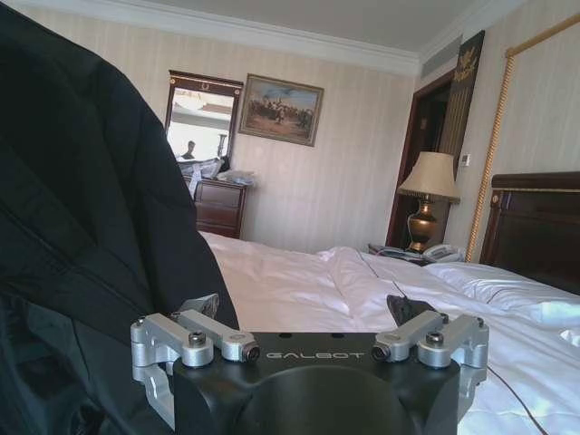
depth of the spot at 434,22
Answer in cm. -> approximately 304.6 cm
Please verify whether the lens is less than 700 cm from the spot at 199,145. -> yes
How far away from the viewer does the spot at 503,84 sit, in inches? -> approximately 88.8 in
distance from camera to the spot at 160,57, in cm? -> approximately 363.2 cm
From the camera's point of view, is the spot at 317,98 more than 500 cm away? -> no
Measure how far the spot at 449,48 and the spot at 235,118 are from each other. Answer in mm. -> approximately 2109 mm
